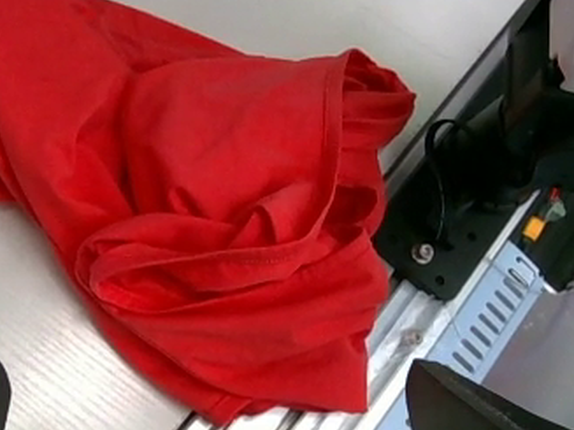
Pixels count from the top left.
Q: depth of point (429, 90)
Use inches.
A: 20.1
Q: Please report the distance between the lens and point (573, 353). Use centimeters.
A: 47.5
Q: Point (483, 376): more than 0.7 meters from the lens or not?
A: No
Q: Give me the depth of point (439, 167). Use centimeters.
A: 46.6
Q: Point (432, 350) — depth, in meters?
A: 0.441
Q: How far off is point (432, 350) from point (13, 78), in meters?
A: 0.293
